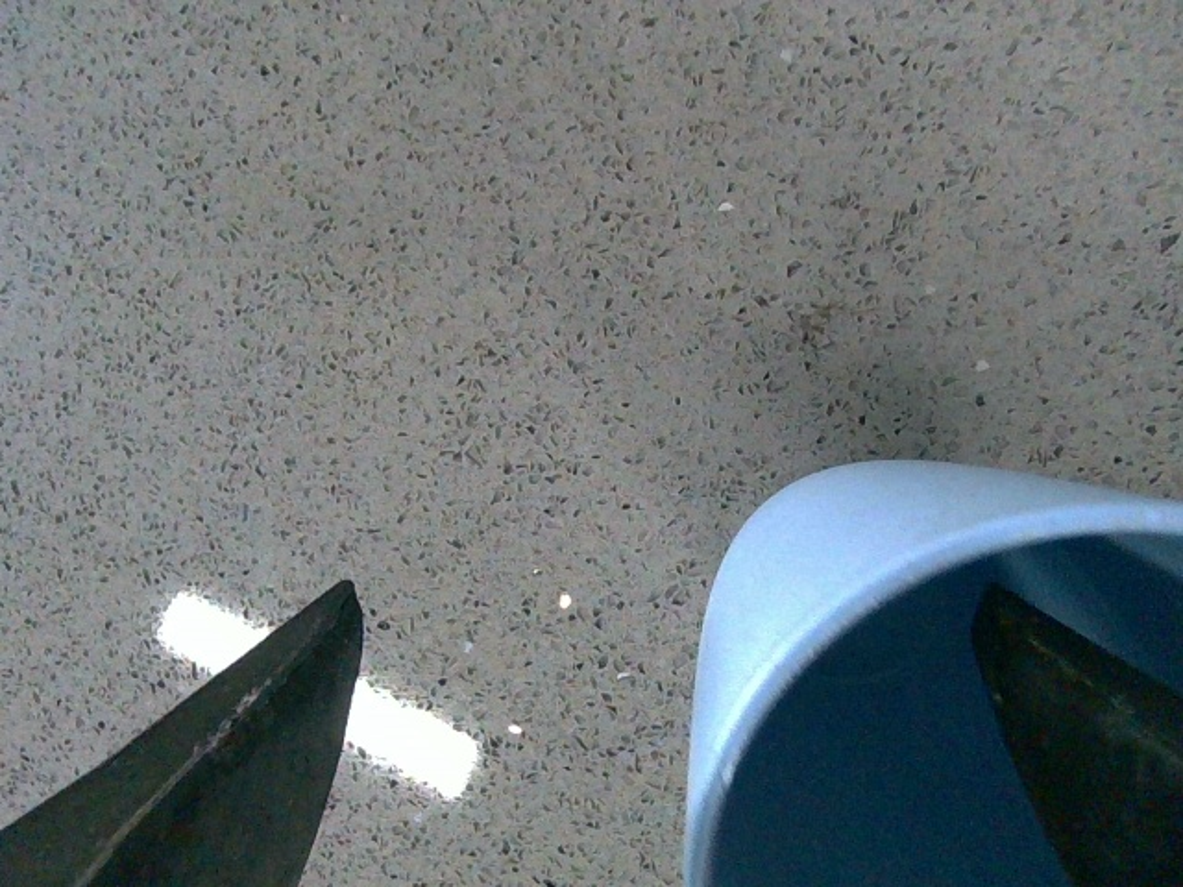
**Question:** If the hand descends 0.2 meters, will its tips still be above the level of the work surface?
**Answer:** Nope

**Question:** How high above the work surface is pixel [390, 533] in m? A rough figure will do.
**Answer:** 0.00 meters

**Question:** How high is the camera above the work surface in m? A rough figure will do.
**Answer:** 0.18 meters

